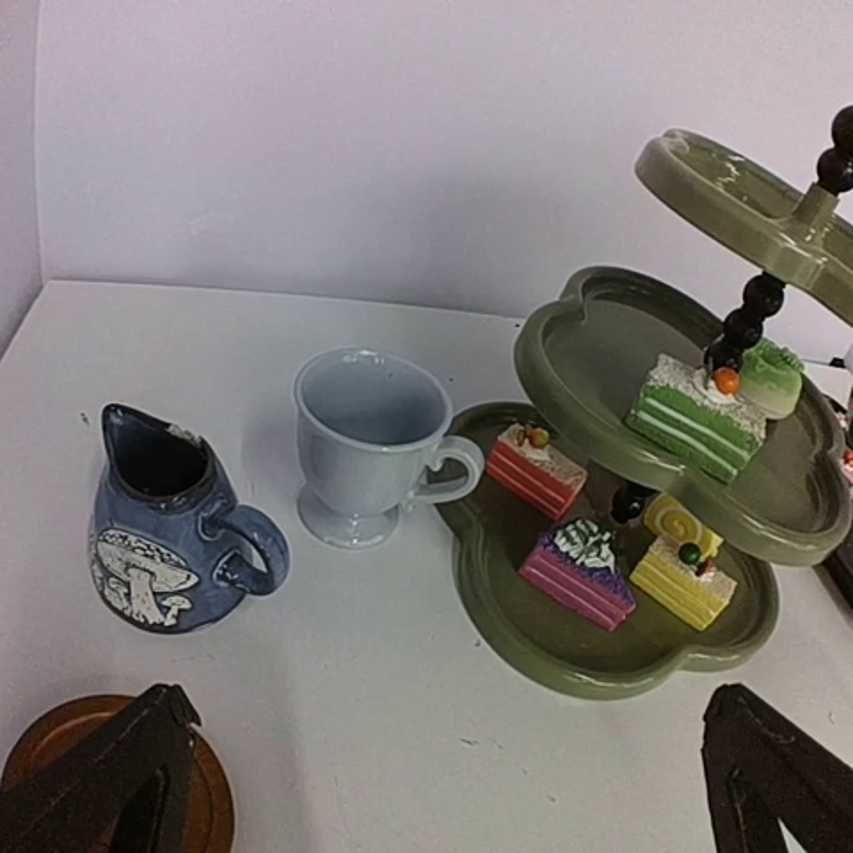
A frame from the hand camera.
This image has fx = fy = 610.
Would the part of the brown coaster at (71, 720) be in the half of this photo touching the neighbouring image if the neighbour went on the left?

Yes

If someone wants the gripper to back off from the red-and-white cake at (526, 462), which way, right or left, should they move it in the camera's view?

Left

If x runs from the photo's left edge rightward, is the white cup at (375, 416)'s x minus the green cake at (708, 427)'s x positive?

No

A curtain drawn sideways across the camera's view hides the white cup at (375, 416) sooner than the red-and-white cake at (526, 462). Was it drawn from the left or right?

Left

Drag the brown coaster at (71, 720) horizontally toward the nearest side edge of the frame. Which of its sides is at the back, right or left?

Right

